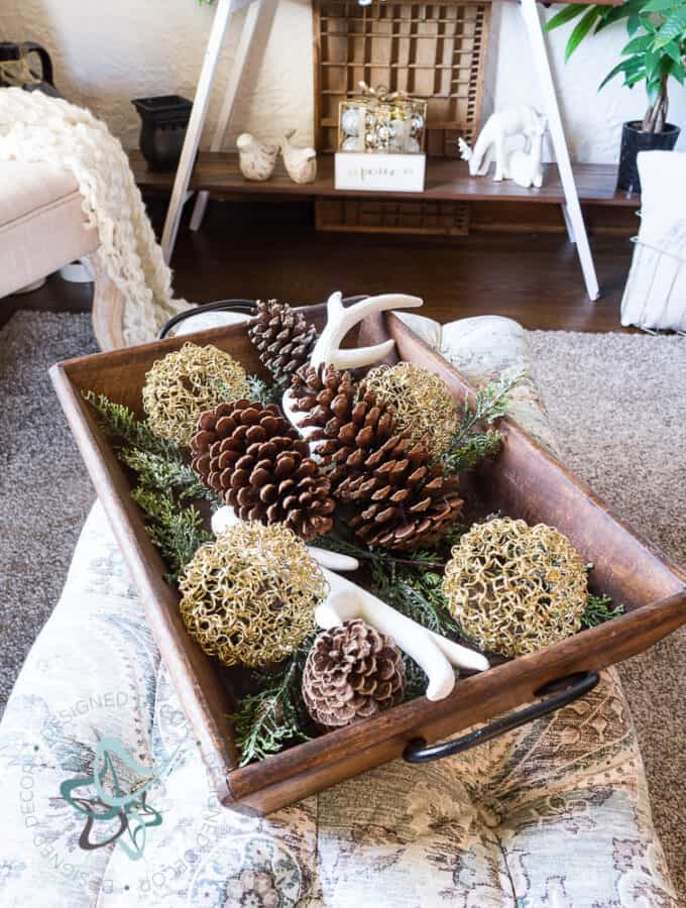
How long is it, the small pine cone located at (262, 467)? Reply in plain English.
The actual length of the small pine cone located at (262, 467) is close to 12.4cm.
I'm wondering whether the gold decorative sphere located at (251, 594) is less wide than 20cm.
yes
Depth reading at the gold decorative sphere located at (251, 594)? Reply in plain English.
The distance from the camera to the gold decorative sphere located at (251, 594) comes out to 70.3cm.
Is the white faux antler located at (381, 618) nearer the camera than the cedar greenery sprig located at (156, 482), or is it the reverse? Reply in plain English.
Of the cedar greenery sprig located at (156, 482) and the white faux antler located at (381, 618), the one nearer the lens is the white faux antler.
